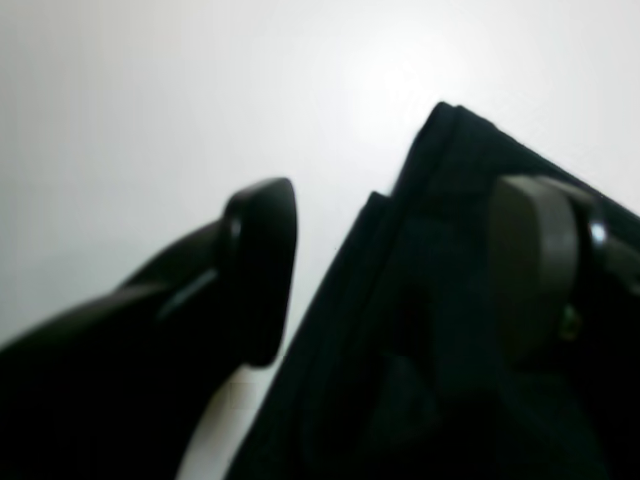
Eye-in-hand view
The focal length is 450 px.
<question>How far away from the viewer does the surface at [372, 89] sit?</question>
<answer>18.0 centimeters.</answer>
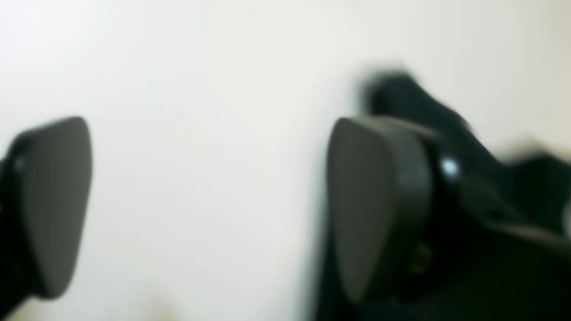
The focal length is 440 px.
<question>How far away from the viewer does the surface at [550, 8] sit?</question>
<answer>48.2 centimeters.</answer>
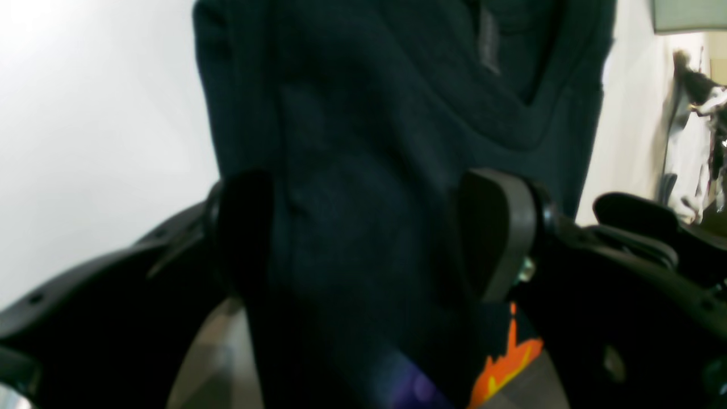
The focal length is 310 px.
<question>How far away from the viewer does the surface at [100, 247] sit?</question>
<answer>9.2 centimeters.</answer>
